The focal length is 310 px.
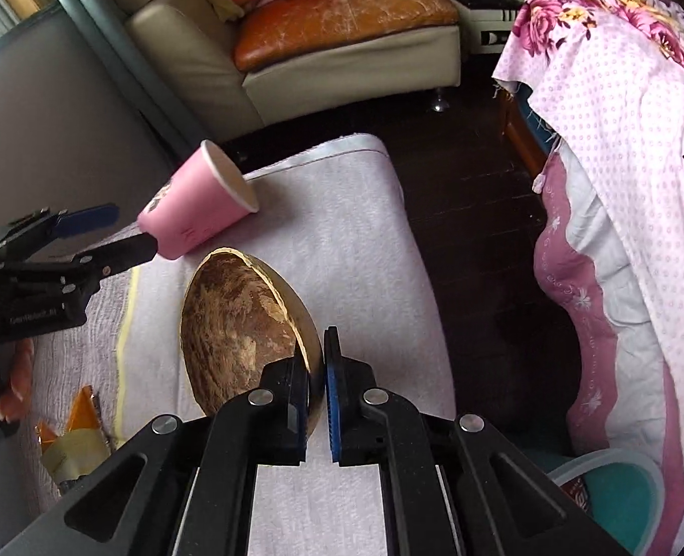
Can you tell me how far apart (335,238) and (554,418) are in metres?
0.684

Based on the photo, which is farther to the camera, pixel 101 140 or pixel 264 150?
pixel 264 150

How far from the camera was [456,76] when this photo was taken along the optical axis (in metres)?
0.750

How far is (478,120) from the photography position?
891mm

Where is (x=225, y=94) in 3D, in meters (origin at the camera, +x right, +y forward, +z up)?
(-0.327, 0.729, 0.529)

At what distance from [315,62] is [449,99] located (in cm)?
53.0

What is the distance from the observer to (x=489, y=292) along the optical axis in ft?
2.263

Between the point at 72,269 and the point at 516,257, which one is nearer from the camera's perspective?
the point at 72,269

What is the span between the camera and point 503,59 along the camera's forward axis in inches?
14.31

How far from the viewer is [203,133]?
815mm

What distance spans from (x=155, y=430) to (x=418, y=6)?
3.068 ft

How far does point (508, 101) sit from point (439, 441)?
700mm

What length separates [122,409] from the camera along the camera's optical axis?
0.672 feet

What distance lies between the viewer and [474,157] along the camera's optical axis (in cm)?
84.0

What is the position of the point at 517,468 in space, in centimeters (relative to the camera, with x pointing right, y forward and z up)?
(4.1, 5.2, -4.4)

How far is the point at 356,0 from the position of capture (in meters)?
0.611

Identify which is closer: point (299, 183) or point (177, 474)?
point (177, 474)

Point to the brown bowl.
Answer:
(241, 318)
